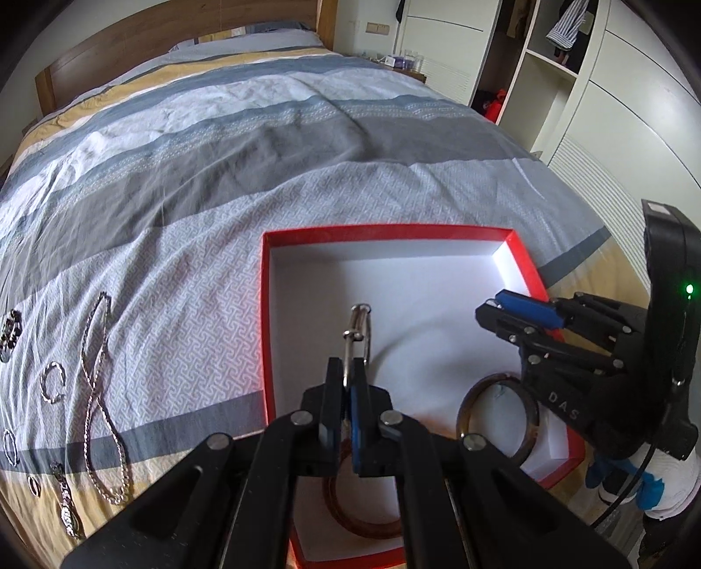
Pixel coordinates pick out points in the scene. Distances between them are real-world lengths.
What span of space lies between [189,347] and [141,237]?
133 mm

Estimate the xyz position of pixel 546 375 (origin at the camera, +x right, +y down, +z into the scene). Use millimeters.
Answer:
(96, 39, 99)

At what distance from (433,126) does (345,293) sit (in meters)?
0.37

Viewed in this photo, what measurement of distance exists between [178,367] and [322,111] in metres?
0.40

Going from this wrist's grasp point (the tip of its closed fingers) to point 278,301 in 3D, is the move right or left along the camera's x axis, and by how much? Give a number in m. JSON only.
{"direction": "left", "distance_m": 0.047}

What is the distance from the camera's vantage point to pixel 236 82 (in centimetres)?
48.8

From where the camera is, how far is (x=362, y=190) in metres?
0.25

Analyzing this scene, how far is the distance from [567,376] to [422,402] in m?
0.09

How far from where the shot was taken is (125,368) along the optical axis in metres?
0.14

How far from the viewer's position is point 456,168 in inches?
11.80

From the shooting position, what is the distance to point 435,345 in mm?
182

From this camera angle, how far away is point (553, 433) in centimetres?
14.7

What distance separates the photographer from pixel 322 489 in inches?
4.92

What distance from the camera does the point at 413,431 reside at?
0.07 metres

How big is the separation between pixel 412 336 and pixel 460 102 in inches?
60.05

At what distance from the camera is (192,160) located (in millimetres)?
270

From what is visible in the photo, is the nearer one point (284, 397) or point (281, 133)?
point (284, 397)

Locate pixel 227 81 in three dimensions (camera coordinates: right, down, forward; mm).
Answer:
(-329, -590, 511)

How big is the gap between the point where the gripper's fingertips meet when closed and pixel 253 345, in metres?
0.07

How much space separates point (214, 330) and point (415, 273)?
157 mm

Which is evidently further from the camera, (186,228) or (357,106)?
(357,106)

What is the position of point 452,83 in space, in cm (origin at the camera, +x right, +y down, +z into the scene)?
(58.7, -117.4, 106.7)

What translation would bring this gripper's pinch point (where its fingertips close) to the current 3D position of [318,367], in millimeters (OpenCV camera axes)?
(-18, 11, 34)

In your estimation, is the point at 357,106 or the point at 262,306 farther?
the point at 357,106

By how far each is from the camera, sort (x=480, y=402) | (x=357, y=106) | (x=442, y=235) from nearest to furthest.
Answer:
(x=480, y=402) → (x=442, y=235) → (x=357, y=106)

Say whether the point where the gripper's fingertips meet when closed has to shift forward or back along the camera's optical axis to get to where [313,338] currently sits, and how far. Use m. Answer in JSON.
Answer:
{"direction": "forward", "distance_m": 0.043}

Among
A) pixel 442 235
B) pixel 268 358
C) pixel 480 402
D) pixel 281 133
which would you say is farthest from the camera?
pixel 281 133
